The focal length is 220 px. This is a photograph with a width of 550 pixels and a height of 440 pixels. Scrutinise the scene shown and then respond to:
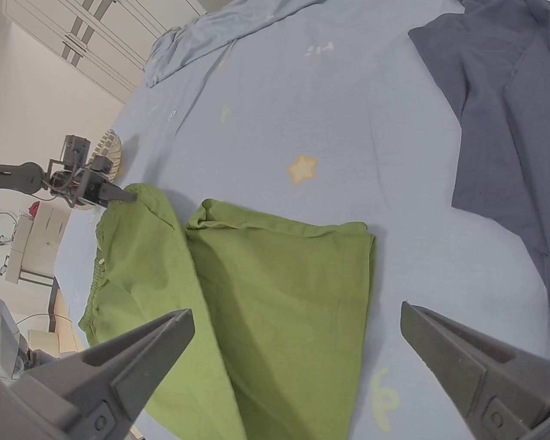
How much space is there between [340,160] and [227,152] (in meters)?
0.182

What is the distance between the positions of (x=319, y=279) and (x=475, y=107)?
0.220 m

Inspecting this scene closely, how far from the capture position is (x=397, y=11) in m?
0.248

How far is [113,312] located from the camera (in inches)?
12.86

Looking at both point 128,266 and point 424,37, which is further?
point 128,266

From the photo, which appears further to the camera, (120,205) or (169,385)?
(120,205)

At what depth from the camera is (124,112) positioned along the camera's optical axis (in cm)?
95.0

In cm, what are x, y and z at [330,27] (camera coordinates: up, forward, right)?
(35.3, 31.6, 9.8)

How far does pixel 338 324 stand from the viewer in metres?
0.168

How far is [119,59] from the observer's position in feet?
4.230

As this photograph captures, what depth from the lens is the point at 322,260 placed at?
0.631 ft

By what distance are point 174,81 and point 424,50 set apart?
0.760 meters

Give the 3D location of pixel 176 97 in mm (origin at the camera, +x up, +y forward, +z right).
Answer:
(347, 563, -292)

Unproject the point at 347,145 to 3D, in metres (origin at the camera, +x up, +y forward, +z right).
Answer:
(0.080, 0.223, 0.078)

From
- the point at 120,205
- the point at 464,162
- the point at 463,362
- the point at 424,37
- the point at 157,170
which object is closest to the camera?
the point at 463,362

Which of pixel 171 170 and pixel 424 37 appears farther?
pixel 171 170

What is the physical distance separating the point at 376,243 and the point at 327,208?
2.31 inches

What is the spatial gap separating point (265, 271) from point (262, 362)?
0.283ft

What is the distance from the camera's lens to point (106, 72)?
1429mm

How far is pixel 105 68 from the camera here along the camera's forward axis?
138.1cm

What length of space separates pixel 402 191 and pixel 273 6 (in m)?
0.587

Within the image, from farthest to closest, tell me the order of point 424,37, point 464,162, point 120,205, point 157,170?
point 157,170 → point 120,205 → point 424,37 → point 464,162

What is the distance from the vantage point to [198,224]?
0.903ft
